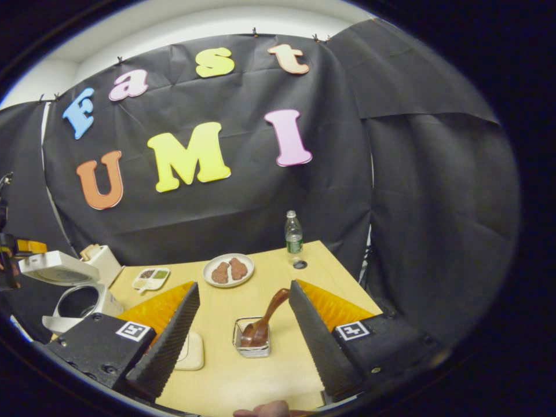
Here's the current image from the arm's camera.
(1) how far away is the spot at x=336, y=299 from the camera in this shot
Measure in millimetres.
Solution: about 110 mm
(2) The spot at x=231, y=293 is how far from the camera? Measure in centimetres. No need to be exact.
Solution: about 54 cm
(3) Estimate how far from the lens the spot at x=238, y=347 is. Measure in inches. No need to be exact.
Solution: about 10 in
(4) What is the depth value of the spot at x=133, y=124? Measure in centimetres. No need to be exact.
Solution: about 63 cm
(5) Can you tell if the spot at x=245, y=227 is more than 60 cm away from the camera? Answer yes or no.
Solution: yes
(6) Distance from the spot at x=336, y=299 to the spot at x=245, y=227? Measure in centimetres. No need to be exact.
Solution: about 78 cm
